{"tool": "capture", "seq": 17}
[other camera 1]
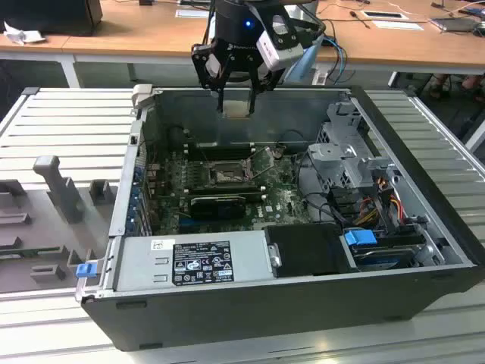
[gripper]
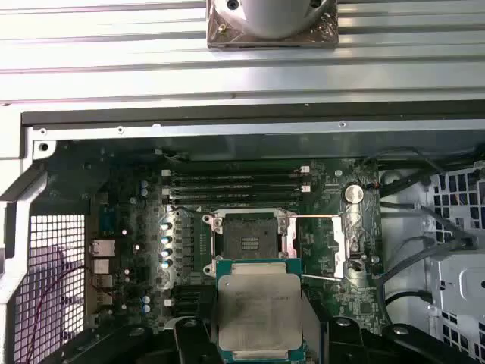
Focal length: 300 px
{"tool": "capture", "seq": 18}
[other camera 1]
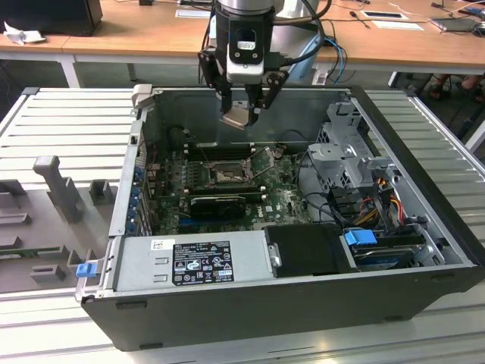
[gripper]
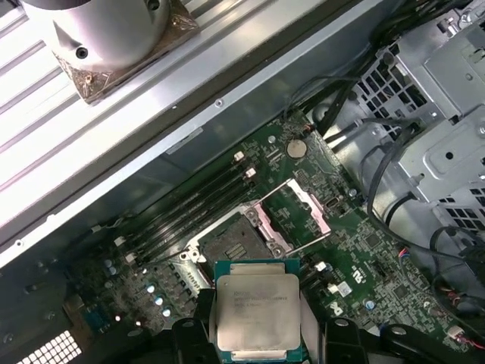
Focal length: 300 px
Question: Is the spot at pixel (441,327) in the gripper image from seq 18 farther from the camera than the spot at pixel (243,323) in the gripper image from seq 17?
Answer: Yes.

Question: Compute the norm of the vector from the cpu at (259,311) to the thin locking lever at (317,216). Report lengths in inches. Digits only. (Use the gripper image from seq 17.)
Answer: 7.5

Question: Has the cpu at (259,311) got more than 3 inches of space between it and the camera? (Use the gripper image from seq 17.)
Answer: Yes.

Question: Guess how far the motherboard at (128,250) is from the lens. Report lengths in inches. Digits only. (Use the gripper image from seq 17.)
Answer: 12.9

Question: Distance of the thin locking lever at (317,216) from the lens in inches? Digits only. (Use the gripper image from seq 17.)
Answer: 12.9

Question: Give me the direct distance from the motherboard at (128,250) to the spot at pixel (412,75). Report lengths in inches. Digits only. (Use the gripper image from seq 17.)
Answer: 15.2

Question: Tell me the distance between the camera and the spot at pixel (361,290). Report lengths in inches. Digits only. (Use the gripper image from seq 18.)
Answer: 12.0

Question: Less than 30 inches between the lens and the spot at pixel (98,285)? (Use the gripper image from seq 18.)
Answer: Yes.

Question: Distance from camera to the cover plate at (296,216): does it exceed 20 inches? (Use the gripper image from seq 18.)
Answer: No.

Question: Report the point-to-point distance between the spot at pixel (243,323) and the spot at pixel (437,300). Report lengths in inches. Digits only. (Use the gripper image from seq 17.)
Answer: 7.3

